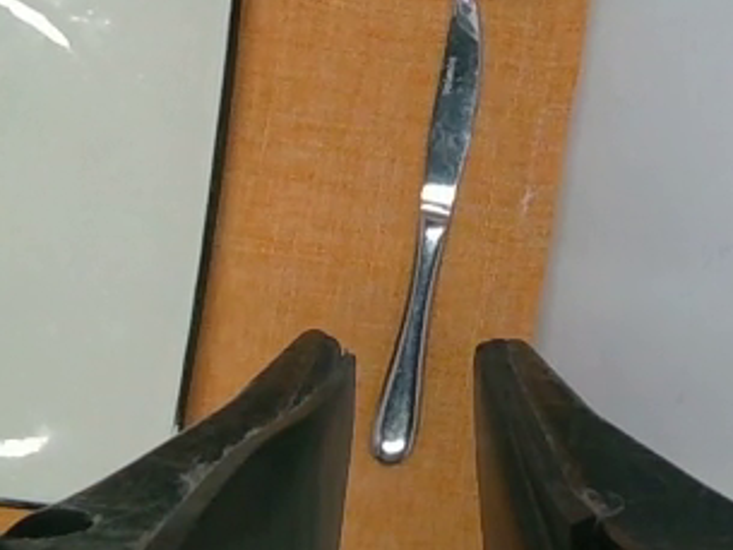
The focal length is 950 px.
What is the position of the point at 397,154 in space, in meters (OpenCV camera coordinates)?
(0.012, -0.046, 0.363)

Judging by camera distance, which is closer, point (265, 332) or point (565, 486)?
point (565, 486)

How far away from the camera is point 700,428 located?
1.257 feet

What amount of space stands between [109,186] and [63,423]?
0.089 meters

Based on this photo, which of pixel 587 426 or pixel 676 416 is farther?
pixel 676 416

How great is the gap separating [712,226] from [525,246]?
0.084 metres

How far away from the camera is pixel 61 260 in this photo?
353 millimetres

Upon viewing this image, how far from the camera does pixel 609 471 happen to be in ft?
0.289

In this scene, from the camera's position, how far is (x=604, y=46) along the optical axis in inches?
14.53

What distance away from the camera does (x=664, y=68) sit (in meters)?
0.372

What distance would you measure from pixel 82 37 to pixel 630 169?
8.53 inches

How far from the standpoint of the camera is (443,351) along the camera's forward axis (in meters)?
0.364

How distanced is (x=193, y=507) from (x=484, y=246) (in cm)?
29.0

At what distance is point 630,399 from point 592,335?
3.1 cm

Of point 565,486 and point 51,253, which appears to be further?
point 51,253

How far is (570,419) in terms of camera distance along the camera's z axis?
0.103 m

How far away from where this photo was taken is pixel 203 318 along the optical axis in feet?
1.178

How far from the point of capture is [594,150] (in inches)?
14.65

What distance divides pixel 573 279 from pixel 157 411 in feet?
0.552

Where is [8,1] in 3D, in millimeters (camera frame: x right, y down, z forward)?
(-130, -100, 346)

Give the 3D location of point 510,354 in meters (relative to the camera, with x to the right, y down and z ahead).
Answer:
(0.020, 0.011, 0.129)
